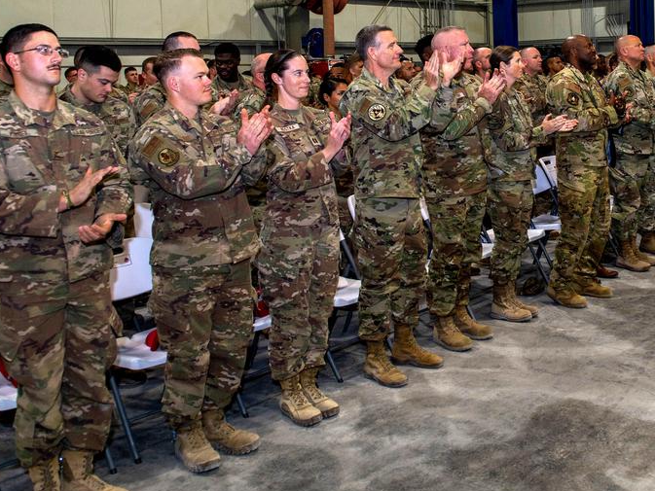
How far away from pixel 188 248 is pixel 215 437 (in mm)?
850

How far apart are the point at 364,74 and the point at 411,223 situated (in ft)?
2.45

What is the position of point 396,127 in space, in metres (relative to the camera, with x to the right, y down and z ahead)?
(0.32, -0.54, 4.13)

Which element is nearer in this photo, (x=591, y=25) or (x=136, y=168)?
(x=136, y=168)

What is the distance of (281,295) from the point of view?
12.6ft

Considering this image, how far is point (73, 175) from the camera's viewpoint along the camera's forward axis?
3.12 meters

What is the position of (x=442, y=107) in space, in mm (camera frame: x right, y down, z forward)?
(534, -642, 4195)

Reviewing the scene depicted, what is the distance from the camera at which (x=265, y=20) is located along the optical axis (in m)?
12.8

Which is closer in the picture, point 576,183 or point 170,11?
point 576,183

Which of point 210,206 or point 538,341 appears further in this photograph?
point 538,341

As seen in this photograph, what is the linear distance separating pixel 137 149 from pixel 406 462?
5.11 ft

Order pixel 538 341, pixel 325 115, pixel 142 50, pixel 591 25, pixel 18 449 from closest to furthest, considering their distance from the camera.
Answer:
pixel 18 449 < pixel 325 115 < pixel 538 341 < pixel 142 50 < pixel 591 25

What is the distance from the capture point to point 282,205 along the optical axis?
3.83 meters

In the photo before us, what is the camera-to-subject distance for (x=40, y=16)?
410 inches

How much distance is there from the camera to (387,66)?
4268mm

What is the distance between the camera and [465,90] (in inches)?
194

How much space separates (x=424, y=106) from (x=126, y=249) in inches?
60.1

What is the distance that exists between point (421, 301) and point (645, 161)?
6.56ft

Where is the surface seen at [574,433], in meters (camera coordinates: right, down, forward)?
(1.01, 0.76, 3.65)

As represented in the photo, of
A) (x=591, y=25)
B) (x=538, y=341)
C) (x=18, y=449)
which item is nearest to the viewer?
(x=18, y=449)

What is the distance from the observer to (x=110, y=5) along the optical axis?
436 inches

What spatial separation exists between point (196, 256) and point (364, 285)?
1275 mm

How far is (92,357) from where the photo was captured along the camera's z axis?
10.4 ft
